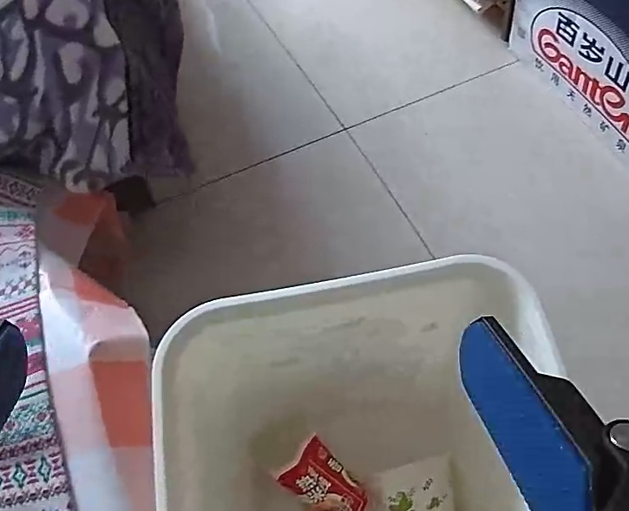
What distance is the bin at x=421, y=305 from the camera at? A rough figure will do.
34 cm
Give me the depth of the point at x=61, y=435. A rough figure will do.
27 cm
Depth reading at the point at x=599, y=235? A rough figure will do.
61 cm
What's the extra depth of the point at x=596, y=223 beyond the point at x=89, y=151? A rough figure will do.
17 cm
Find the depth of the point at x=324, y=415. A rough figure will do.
47 cm
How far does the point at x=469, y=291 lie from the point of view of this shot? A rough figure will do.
33 cm
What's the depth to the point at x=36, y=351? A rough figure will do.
30 cm
